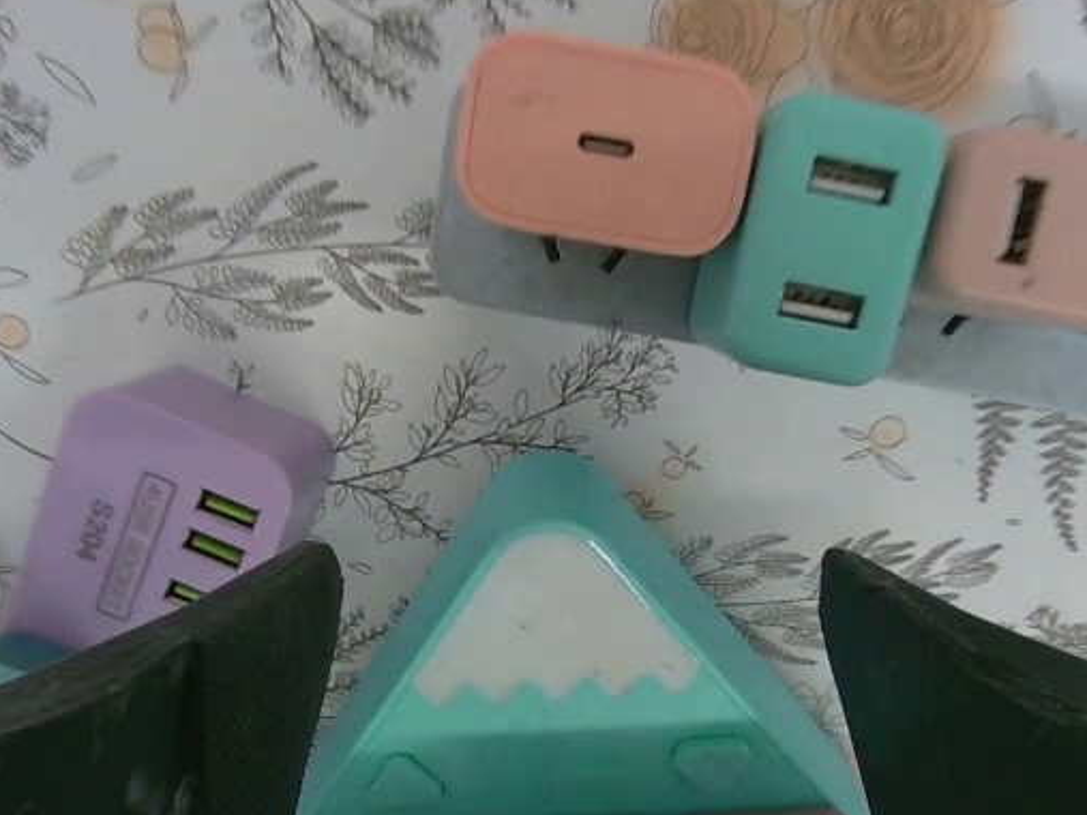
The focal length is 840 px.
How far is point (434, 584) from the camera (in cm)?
18.3
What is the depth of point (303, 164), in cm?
18.7
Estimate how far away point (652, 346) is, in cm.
19.8
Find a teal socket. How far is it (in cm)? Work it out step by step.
Pixel: (802, 292)
Edges: (779, 372), (856, 99)
Size in the image = √((856 - 779)² + (372 - 99)²) = 284 px
True size ≈ 4.0 cm
Depth = focal length · true size / size in the image = 840 · 4.0 / 284 = 11.8 cm
